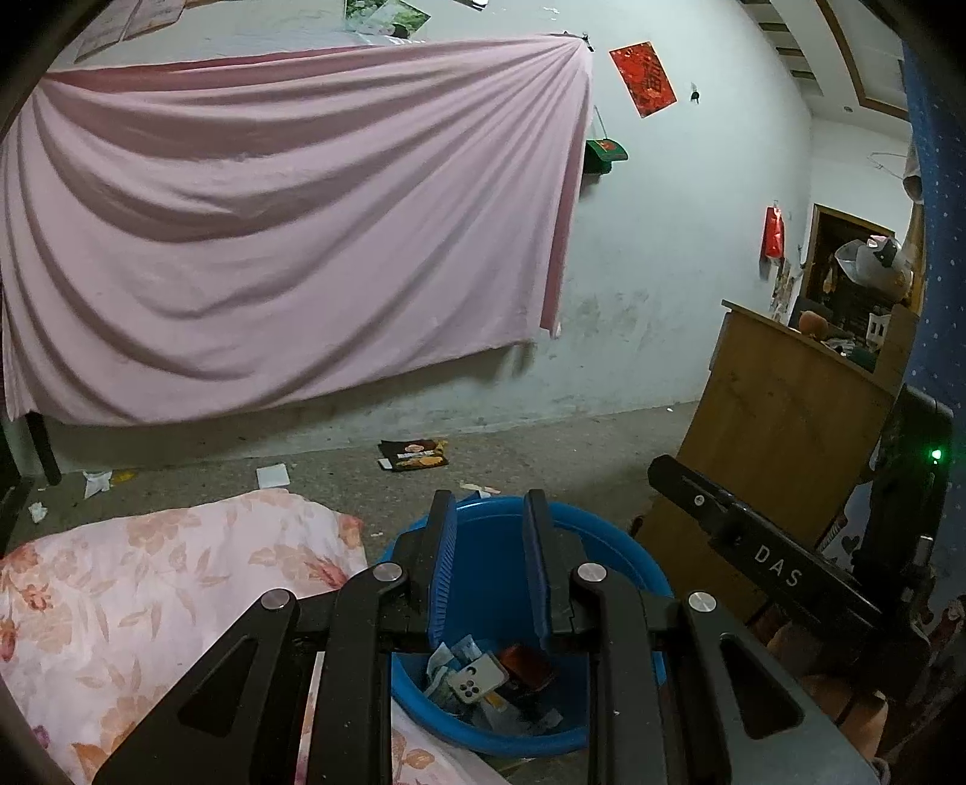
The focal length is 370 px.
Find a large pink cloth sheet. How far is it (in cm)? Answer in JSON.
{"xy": [271, 229], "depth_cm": 70.3}
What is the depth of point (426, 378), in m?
1.160
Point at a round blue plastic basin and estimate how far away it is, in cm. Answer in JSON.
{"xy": [610, 555], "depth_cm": 34.0}
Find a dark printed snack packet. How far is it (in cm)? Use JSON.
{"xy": [416, 453], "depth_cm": 118.0}
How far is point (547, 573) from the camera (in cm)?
8.1
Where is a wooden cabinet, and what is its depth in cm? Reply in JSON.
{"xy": [779, 435], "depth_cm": 51.8}
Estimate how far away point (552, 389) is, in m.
1.446
